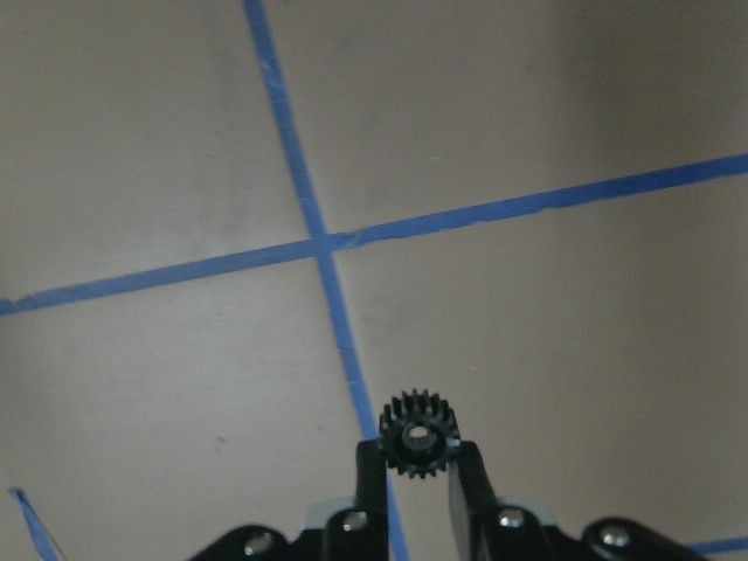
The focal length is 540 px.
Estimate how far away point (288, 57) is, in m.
0.26
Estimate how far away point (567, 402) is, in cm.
30.6
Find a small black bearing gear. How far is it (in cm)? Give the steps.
Location: (427, 449)
Edge pixels: (408, 394), (428, 473)
Apparent size = √((428 - 408)² + (473 - 394)²) = 81 px
Physical size ≈ 2.1 cm
Distance from the camera = focal length · physical size / apparent size = 540 · 2.1 / 81 = 14.0 cm
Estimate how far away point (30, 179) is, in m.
0.29
